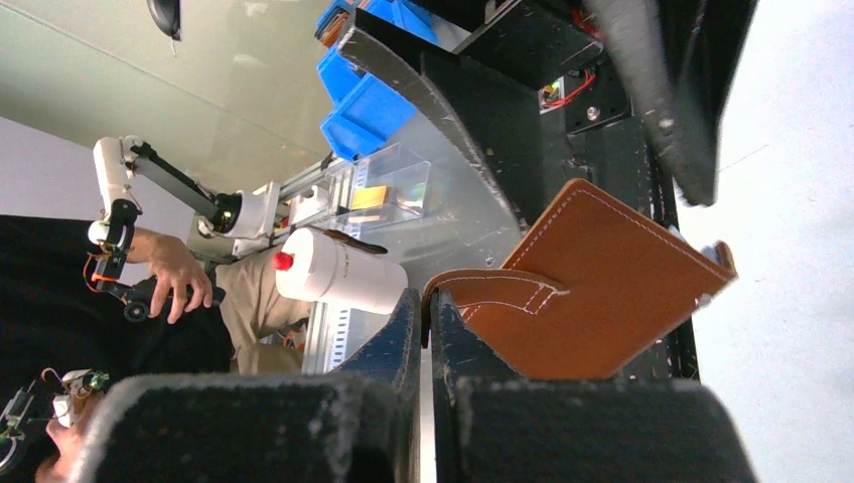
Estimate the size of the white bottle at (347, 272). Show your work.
True span ~ 18.0 cm
Edge pixels: (274, 258), (406, 284)
Span in pixels = sqrt((406 - 274)**2 + (284 - 258)**2) = 135 px
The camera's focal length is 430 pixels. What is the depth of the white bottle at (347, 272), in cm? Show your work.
Depth = focal length * true span / span in pixels = 430 * 18.0 / 135 = 57.3 cm
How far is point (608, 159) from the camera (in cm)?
45.0
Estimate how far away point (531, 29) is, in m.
0.175
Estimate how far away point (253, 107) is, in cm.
149.9
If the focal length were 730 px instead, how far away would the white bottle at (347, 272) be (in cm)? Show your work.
Depth = focal length * true span / span in pixels = 730 * 18.0 / 135 = 97.3 cm
